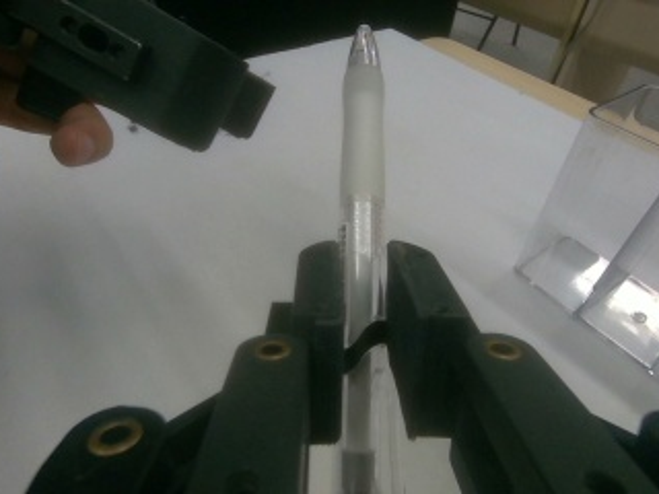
What's the camera depth reading for the spot at pixel (334,81), in mm? Reply in plain English.

Maybe 439 mm.

Is the spot at pixel (423,97) located more distant from the camera compared to the spot at pixel (404,254)?

Yes

So how far is the spot at pixel (585,233) from the spot at pixel (404,254), in mm? Reply in plain English.

Looks like 169 mm.

In terms of depth, which comes first from the camera: the spot at pixel (528,326) or the spot at pixel (480,355)? Reply in plain English.

That would be the spot at pixel (480,355).

Please report the distance between the lens and the spot at pixel (9,324). In mm, please. Reply in plain English.

219 mm or so.

